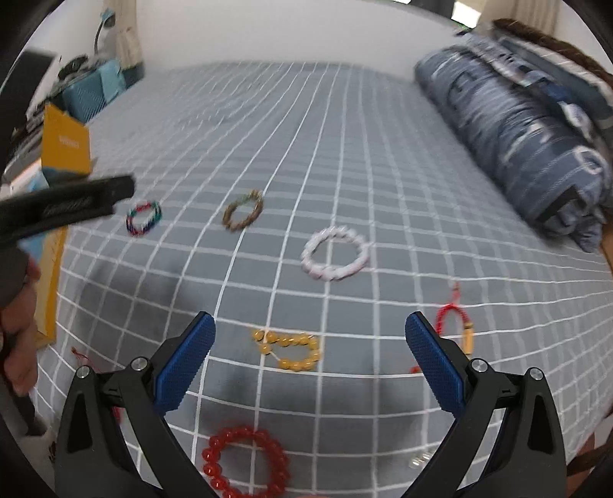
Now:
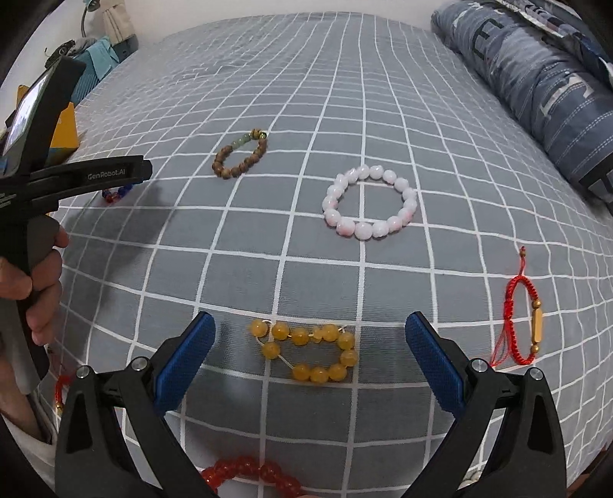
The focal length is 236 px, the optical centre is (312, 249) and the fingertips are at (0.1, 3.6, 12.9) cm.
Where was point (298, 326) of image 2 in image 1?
[283, 334]
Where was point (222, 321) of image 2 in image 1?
[232, 329]
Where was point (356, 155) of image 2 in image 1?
[328, 217]
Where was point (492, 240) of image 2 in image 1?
[429, 279]
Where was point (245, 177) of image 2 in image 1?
[246, 232]
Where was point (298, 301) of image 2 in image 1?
[283, 318]
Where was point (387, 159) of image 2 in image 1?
[352, 219]
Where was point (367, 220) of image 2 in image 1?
[331, 267]
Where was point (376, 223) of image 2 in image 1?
[338, 269]
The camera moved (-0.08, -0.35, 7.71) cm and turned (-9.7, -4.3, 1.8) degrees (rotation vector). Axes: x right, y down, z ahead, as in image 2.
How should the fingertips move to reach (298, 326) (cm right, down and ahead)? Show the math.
Match in image 1: (283, 334)
Lens distortion: too large to triangulate
Estimated depth ≈ 12.9 cm
Right of the camera ≈ -0.8 cm
Down from the camera ≈ 4.4 cm
Offset = (right, down, depth) − fingertips = (-0.8, 4.4, 12.9) − (0.1, 3.6, 12.9) = (-0.9, 0.8, 0.0) cm
Between the fingers? yes
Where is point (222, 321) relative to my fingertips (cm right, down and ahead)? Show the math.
Match in image 1: (232, 329)
Lens distortion: small
Corrected for the turn = (232, 329) rotated by (9.7, 4.3, -1.8) degrees = (256, 287)
Shift in x = 256 − 222 = 34 px
Pixels from centre = 256 − 312 = -56 px
Depth = (focal length × move right − pixels from centre × move ahead) / shift = (236 × (-0.08) − (-56) × 7.71) / 34 = (-18.88 − (-431.76)) / 34 = 412.88 / 34 = 12.1 cm
Right of the camera ≈ -5.1 cm
Down from the camera ≈ 4.1 cm
Offset = (right, down, depth) − fingertips = (-5.1, 4.1, 12.1) − (0.1, 3.6, 12.9) = (-5.2, 0.5, -0.8) cm
Between the fingers? no
